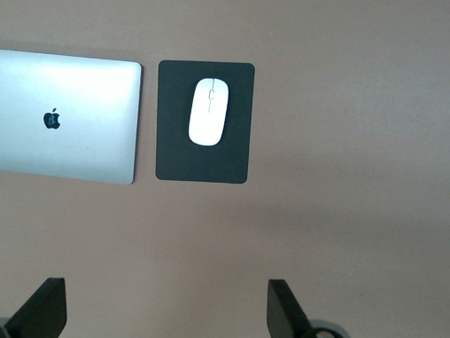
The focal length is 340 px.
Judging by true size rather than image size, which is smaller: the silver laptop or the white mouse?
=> The white mouse
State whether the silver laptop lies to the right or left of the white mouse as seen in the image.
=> Left
